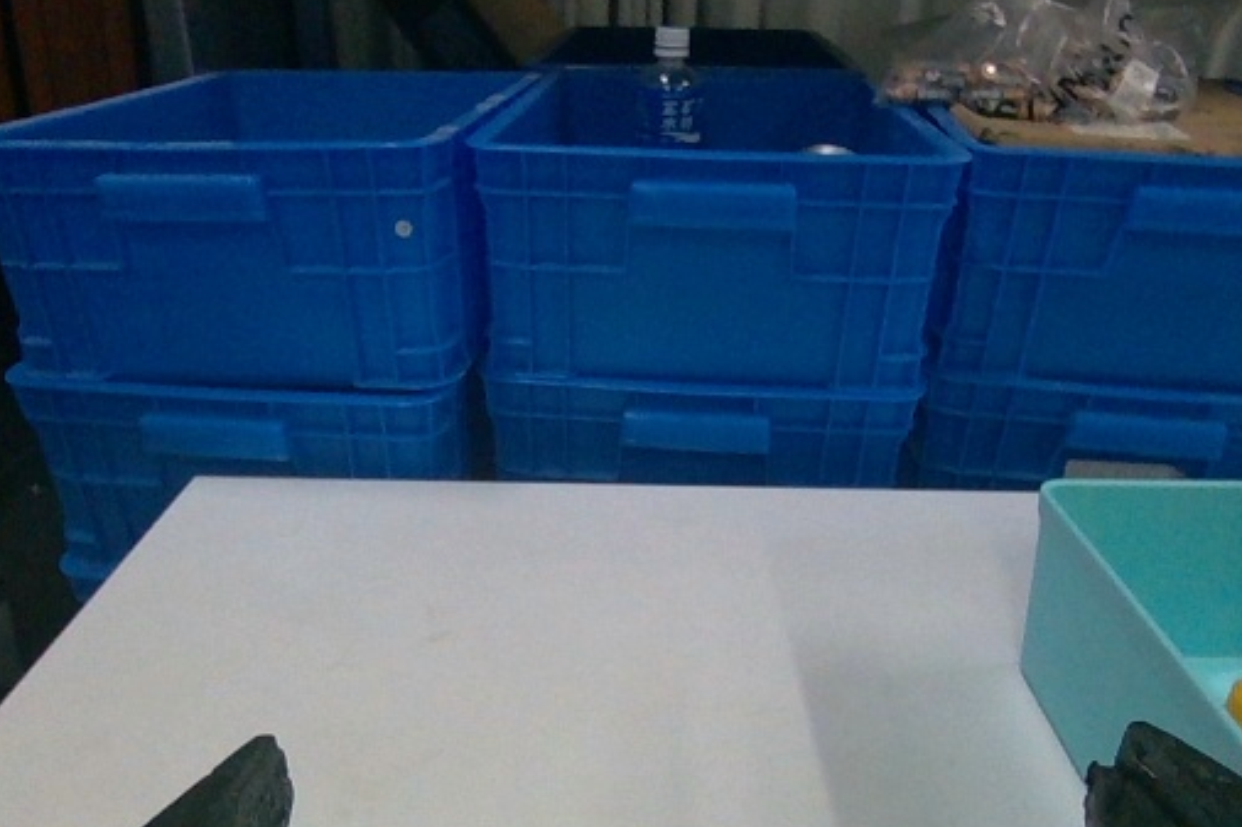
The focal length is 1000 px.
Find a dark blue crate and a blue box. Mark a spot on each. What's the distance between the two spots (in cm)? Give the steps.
Dark blue crate: pixel (1120, 268), depth ≈ 65.3 cm
Blue box: pixel (749, 261), depth ≈ 63.7 cm
Gap across the image ≈ 24.8 cm
Depth gap = 65.3 - 63.7 = 1.6 cm
Total distance = √(gap across the image² + depth gap²) = √(24.8² + 1.6²) = 24.9 cm
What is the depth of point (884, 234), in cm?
62.6
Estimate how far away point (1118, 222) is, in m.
0.639
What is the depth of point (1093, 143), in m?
0.737
